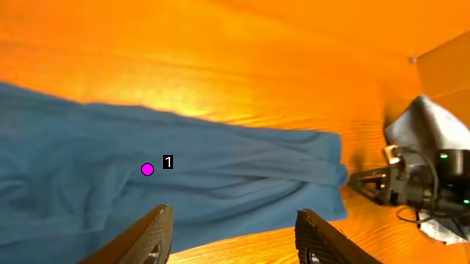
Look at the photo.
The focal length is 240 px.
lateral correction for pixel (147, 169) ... left
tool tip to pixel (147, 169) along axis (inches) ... 8.8
